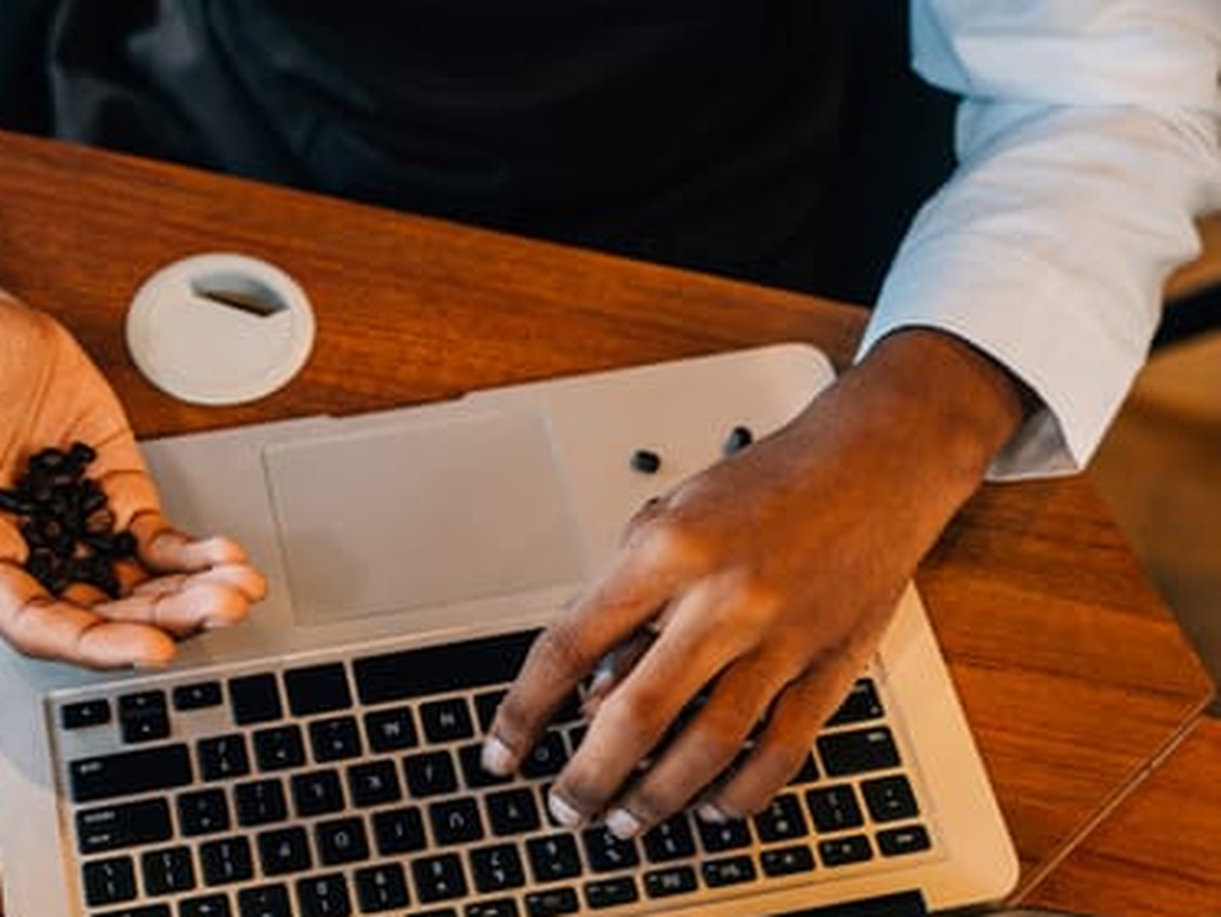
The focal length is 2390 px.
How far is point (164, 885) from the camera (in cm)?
76.4
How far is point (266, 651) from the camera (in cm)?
80.2
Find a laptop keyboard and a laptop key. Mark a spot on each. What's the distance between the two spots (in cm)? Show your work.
Laptop keyboard: at (403, 820), depth ≈ 77.4 cm
Laptop key: at (442, 667), depth ≈ 79.5 cm
Difference in the image plane ≈ 5.1 cm
Depth difference = 79.5 - 77.4 = 2.1 cm
Total distance = √(difference in the image plane² + depth difference²) = √(5.1² + 2.1²) = 5.5 cm
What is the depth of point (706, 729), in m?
0.755
